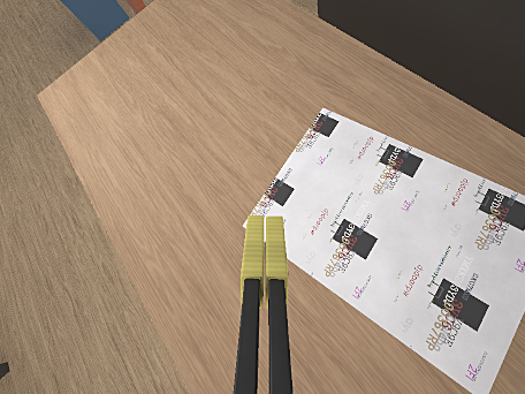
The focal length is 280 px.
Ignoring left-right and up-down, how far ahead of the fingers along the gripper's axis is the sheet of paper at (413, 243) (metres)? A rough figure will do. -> 0.16 m
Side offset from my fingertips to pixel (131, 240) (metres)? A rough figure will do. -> left: 0.20 m
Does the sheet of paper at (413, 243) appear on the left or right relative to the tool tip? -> right
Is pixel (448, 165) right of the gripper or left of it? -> right
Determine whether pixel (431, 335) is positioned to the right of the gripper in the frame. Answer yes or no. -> yes
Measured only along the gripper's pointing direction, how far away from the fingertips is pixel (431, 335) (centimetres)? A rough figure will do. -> 10 cm
